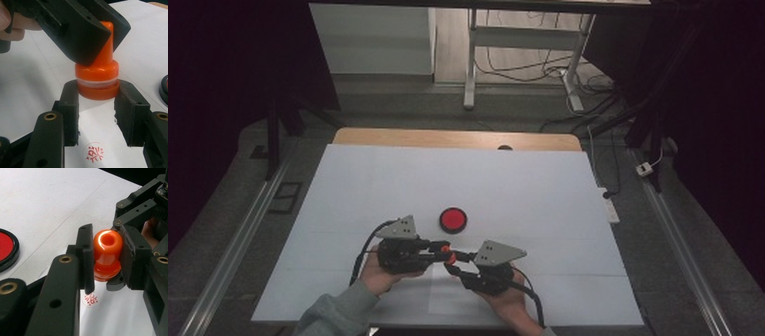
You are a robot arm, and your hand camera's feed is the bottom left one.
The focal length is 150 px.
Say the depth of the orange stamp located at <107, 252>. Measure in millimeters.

The camera is 93 mm from the orange stamp located at <107, 252>.

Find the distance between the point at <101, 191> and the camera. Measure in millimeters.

It's about 370 mm away.

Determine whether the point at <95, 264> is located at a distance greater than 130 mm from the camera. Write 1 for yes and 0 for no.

0

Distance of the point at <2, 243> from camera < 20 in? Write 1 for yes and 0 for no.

1

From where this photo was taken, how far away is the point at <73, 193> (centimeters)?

It's 33.7 cm away.

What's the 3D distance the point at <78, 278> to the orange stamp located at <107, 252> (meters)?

It's about 0.034 m.

